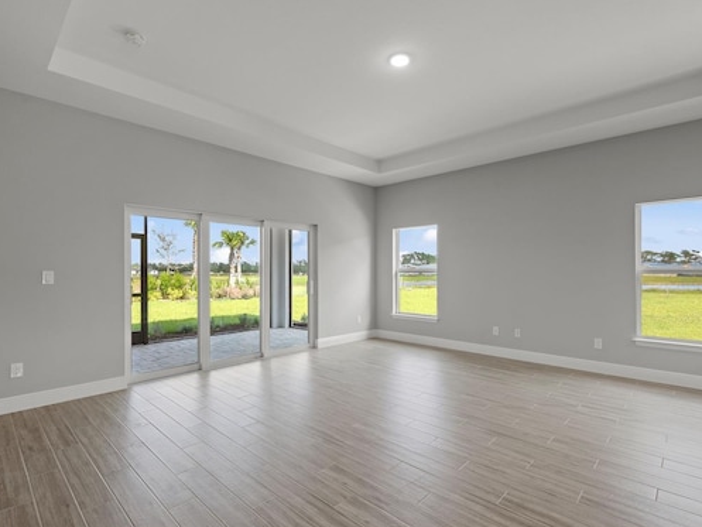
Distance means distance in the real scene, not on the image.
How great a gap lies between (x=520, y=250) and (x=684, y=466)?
11.3 ft

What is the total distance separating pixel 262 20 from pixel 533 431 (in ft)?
12.3

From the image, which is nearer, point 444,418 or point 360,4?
point 360,4

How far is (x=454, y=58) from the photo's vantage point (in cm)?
340

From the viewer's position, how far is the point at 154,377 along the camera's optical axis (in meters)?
4.52

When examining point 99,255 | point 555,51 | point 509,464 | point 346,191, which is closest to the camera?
point 509,464

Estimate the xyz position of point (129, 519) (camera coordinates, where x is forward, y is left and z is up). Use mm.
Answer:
(1966, 1132, -1307)

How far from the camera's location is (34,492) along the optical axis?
7.28ft

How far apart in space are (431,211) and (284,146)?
2763 millimetres

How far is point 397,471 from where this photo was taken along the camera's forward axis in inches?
96.0

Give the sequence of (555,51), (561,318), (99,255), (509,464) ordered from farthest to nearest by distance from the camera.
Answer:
(561,318)
(99,255)
(555,51)
(509,464)

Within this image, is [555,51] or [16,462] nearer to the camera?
[16,462]

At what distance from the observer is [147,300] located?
181 inches

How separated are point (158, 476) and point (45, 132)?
133 inches

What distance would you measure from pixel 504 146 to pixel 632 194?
1569 millimetres

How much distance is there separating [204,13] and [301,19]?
27.0 inches

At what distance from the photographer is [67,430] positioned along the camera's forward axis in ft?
10.1

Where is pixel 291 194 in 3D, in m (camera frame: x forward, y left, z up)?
(6.01, 0.90, 1.05)

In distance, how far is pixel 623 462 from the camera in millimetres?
2535

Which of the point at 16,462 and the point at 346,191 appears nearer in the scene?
the point at 16,462

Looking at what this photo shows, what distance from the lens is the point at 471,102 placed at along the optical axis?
4.29m

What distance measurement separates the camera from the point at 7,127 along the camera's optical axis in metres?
3.58

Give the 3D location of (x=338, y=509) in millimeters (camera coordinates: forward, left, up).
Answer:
(2052, 67, -1314)
